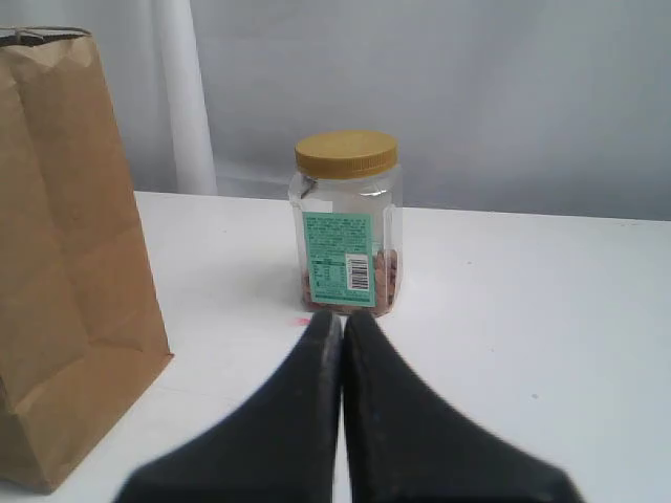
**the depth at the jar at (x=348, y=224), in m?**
0.448 m

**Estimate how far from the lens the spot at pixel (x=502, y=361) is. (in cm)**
42.7 cm

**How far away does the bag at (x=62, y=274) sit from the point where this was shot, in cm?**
33.5 cm

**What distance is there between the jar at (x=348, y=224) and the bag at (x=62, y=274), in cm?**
22.1 cm

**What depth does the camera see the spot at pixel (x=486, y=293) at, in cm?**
51.8 cm

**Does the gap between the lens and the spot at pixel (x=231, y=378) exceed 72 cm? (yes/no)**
no

